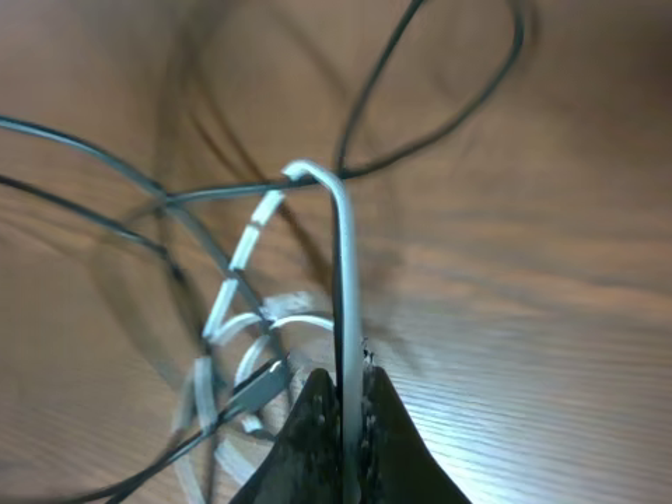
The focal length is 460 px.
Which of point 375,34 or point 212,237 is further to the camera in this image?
point 212,237

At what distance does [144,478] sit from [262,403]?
0.121 meters

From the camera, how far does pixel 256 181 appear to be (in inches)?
12.39

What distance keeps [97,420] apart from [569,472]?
1.109ft

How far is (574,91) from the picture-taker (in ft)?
0.805

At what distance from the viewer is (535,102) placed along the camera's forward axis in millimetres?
253

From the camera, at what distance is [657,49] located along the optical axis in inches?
9.13

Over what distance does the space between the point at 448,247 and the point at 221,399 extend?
0.621 feet

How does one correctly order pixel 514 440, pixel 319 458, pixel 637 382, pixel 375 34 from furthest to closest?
1. pixel 375 34
2. pixel 514 440
3. pixel 637 382
4. pixel 319 458

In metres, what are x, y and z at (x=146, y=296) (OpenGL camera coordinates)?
(-0.144, -0.033, -0.347)

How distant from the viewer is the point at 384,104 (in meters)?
0.283

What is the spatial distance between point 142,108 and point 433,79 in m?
0.223

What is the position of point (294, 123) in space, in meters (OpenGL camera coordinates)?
(-0.028, 0.086, -0.305)

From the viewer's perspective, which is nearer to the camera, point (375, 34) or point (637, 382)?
point (637, 382)

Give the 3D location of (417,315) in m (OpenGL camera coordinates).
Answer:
(0.049, -0.038, -0.274)

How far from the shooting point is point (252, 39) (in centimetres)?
31.8

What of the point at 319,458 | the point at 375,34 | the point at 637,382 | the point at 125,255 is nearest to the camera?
the point at 319,458

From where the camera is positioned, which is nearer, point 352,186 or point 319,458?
point 319,458

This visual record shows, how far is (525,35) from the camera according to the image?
0.255 meters

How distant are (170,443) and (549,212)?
11.96 inches

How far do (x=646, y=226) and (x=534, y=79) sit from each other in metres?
0.100

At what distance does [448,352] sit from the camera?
267 mm

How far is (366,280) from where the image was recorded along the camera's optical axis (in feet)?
0.938
